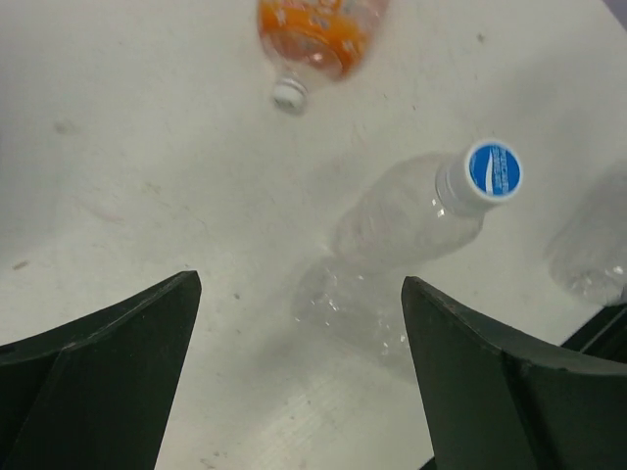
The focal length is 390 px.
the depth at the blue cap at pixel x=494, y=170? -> ~16.7 centimeters
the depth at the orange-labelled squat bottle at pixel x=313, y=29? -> ~33.9 centimeters
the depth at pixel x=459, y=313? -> ~10.2 centimeters
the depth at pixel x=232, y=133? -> ~37.2 centimeters
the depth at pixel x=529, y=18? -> ~45.1 centimeters
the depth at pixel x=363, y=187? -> ~38.2 centimeters
